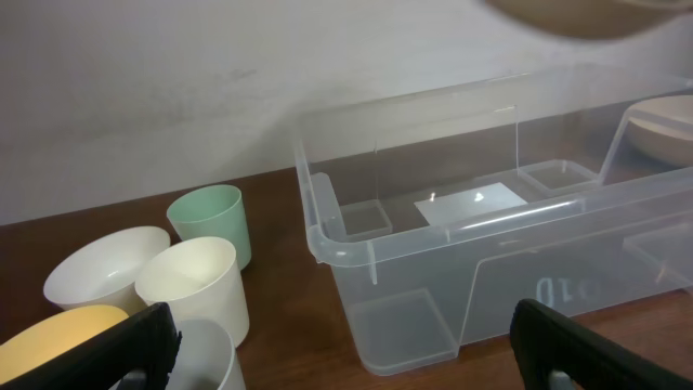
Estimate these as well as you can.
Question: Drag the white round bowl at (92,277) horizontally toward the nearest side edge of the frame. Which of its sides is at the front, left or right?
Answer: left

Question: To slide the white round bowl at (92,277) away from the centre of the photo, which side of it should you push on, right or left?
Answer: right

